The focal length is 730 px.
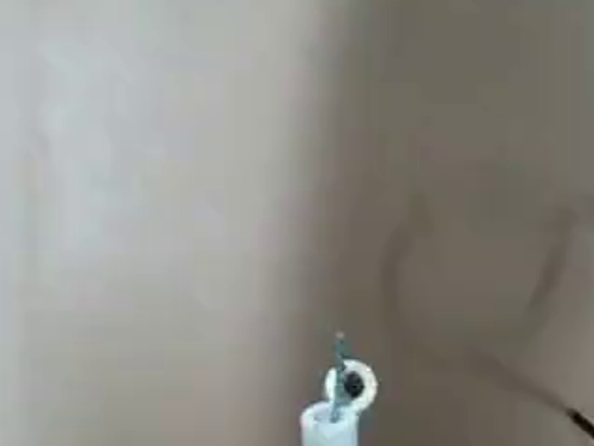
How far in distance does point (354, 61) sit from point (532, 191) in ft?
0.336

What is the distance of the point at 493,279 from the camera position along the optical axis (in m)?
0.354

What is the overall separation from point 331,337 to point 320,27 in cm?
14.7

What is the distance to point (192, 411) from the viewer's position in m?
0.384

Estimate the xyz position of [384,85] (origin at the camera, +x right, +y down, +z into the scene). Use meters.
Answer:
(0.039, -0.060, 0.331)

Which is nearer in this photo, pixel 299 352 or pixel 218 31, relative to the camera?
pixel 218 31

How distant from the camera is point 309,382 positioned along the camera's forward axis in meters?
0.376

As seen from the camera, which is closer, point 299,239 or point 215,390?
point 299,239

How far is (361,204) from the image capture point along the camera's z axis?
0.347 m

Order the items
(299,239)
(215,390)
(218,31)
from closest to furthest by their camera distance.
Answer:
(218,31), (299,239), (215,390)

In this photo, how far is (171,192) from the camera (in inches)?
13.83

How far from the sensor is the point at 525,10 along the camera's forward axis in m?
0.319

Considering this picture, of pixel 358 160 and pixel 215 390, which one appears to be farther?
pixel 215 390

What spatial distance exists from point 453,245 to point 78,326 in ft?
0.626

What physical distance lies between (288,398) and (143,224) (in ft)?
0.376

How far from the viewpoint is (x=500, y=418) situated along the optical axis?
376 mm

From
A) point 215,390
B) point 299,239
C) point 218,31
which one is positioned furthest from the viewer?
point 215,390

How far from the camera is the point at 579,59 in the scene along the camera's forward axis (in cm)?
32.3

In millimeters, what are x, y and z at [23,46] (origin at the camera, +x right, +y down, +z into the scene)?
(-115, -74, 337)

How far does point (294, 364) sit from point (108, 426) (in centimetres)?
10.6

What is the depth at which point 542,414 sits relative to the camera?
37.4 centimetres

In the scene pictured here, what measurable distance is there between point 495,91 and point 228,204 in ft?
0.435

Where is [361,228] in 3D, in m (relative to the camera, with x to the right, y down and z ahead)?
(0.031, 0.003, 0.351)
